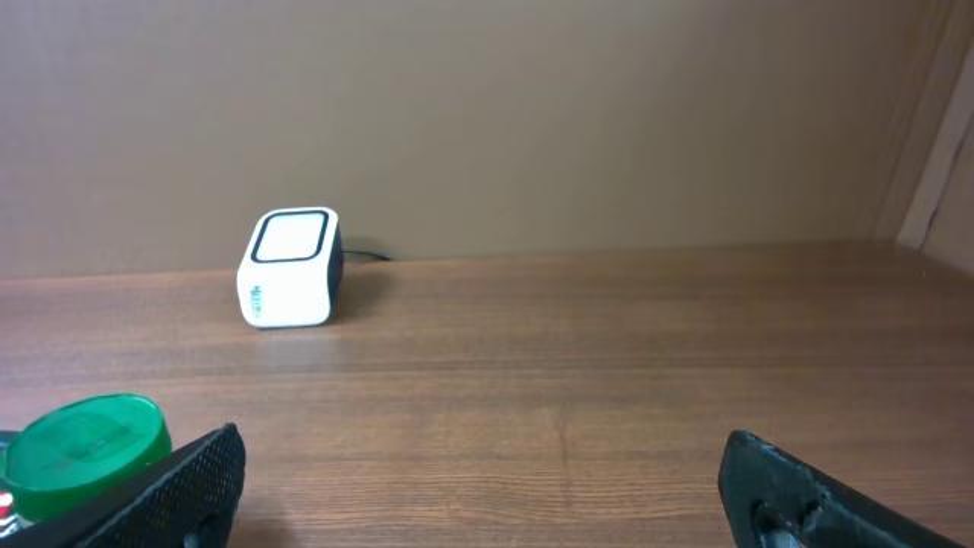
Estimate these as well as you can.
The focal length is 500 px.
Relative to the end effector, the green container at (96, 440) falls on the left.
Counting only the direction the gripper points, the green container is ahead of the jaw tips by twelve centimetres.
